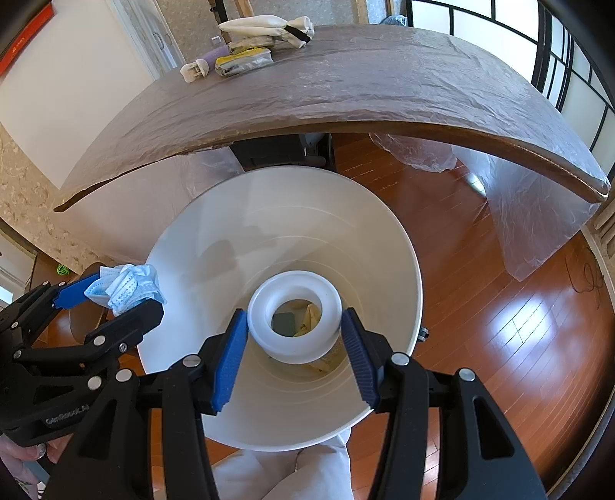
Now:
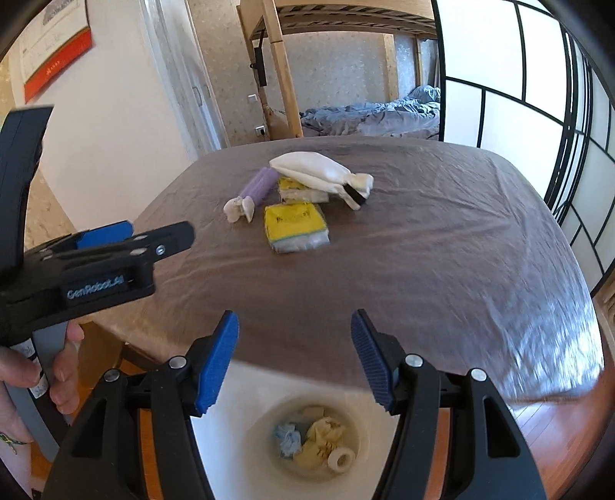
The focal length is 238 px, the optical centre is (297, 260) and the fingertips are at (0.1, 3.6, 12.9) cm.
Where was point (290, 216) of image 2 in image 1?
[238, 54]
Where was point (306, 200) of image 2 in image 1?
[253, 45]
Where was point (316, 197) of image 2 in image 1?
[262, 41]
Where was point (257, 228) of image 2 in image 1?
[210, 76]
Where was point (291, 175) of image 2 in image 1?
[237, 30]
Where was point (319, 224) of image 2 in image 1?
[263, 50]
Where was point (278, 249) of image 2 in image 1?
[224, 70]
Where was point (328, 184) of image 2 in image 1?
[271, 28]
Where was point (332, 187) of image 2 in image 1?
[275, 30]
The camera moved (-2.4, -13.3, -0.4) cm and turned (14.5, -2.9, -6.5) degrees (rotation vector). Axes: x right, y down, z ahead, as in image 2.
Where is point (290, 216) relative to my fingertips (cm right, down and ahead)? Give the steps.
Same point in image 1: (238, 54)
Lens distortion: too large to triangulate
Depth ≈ 23.7 cm
Right of the camera = (x − centre x) × depth / focal length = (290 − 297) × 23.7 / 238 = -0.7 cm
Down from the camera = (y − centre y) × depth / focal length = (216 − 260) × 23.7 / 238 = -4.4 cm
From the fingertips = (right, down, depth) − fingertips = (-0.7, -4.4, 23.7) − (0.1, 3.6, 12.9) = (-0.8, -8.0, 10.8) cm
If I closed now, would that point be between the fingertips? no
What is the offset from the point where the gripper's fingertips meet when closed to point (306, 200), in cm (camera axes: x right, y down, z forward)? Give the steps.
Same point in image 1: (253, 45)
Lens distortion: too large to triangulate
Depth ≈ 24.8 cm
Right of the camera ≈ 1.0 cm
Down from the camera ≈ -6.4 cm
From the fingertips = (right, down, depth) − fingertips = (1.0, -6.4, 24.8) − (0.1, 3.6, 12.9) = (0.9, -10.0, 11.9) cm
If I closed now, would that point be between the fingertips? no
